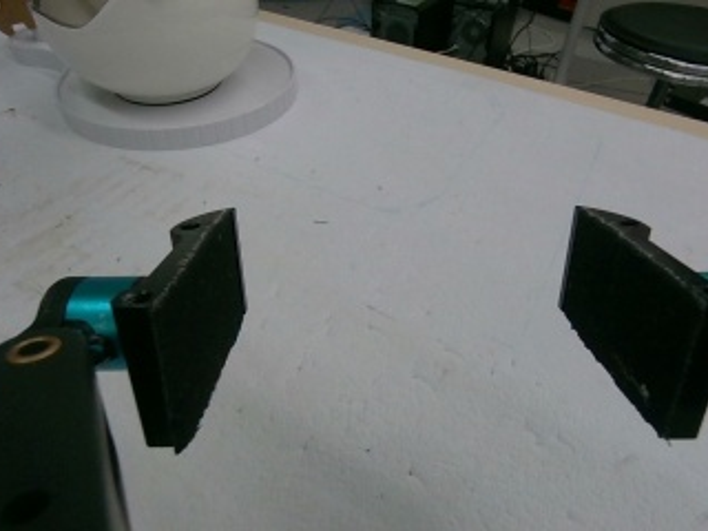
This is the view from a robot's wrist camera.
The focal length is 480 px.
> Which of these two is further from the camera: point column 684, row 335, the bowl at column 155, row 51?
The bowl at column 155, row 51.
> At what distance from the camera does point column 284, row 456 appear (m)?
Approximately 0.166 metres.
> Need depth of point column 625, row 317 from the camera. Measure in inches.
Approximately 3.5 inches.
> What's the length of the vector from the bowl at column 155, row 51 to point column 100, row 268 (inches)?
Approximately 5.2 inches.
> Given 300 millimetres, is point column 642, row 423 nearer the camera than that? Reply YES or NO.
YES.
